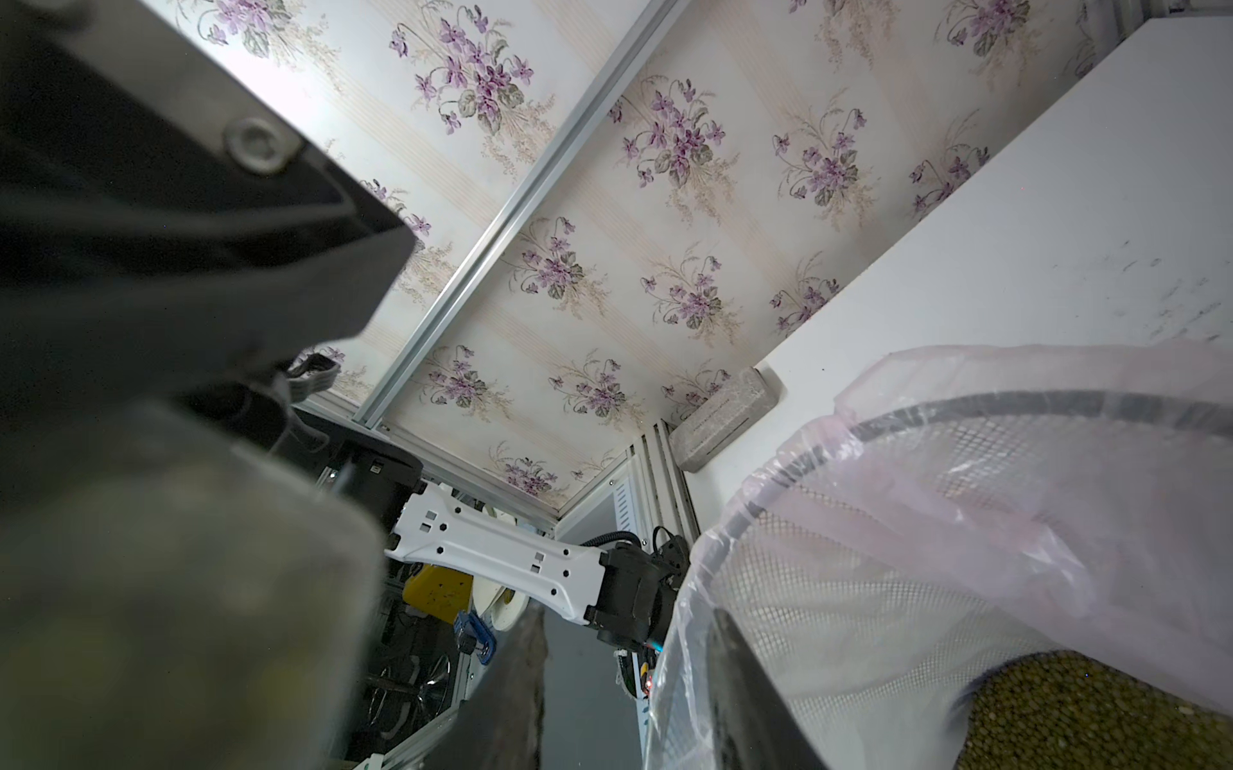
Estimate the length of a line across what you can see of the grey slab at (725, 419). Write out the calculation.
Actual size ~ 6.8 cm
Edges: (708, 399), (739, 436)
Size in pixels = sqrt((739 - 708)**2 + (436 - 399)**2) = 48 px
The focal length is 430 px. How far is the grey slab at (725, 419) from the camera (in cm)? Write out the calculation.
Distance = focal length * actual size / size in pixels = 430 * 6.8 / 48 = 60.9 cm
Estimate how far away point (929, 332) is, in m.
0.46
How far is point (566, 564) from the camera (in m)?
0.41
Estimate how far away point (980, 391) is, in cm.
15.1
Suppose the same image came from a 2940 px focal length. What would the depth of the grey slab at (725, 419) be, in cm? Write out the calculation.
Distance = focal length * actual size / size in pixels = 2940 * 6.8 / 48 = 416.5 cm
